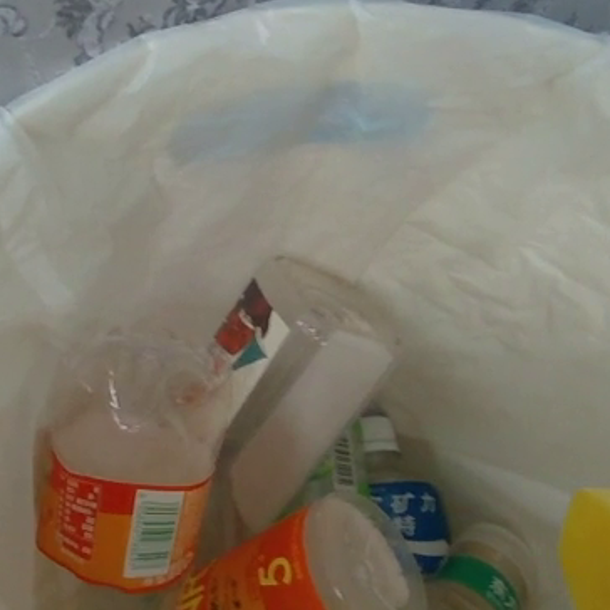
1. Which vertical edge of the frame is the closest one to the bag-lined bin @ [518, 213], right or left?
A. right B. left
A
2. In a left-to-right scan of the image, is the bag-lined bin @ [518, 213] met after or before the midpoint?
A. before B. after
B
